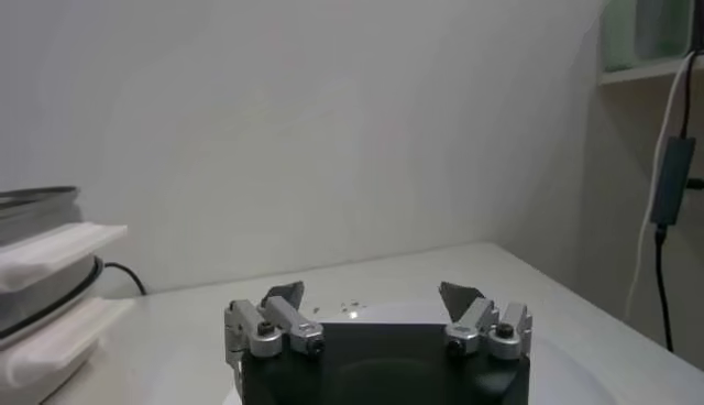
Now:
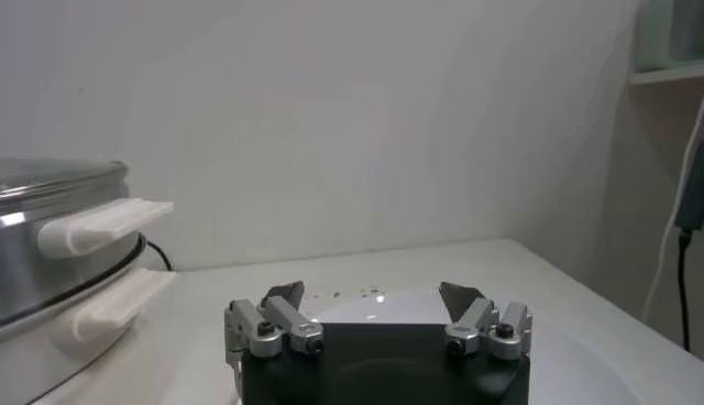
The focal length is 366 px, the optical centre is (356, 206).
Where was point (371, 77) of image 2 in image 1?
[343, 85]
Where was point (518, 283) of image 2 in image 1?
[500, 288]
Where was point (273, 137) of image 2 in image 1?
[245, 149]
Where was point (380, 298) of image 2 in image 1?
[360, 313]
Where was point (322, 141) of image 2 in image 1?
[296, 152]
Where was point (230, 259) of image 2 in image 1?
[206, 277]
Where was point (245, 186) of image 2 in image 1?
[218, 201]
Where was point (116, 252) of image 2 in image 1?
[63, 283]
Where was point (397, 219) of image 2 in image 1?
[377, 228]
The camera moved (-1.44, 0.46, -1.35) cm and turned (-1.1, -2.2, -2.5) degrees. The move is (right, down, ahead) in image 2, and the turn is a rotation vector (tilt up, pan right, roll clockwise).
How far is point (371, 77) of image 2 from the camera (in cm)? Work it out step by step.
Same point in image 1: (343, 85)
Lens distortion: small
Without the rotation = (343, 85) rotated by (1.1, 2.2, 2.5) degrees = (362, 77)
Shift in x = 362 - 371 = -9 px, too small to triangulate
Depth ~ 60.6 cm
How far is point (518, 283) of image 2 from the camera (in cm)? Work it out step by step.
Same point in image 1: (500, 288)
Lens distortion: small
Without the rotation = (500, 288) rotated by (1.1, 2.2, 2.5) degrees = (512, 288)
Shift in x = 512 - 518 = -6 px, too small to triangulate
Depth ~ 52.0 cm
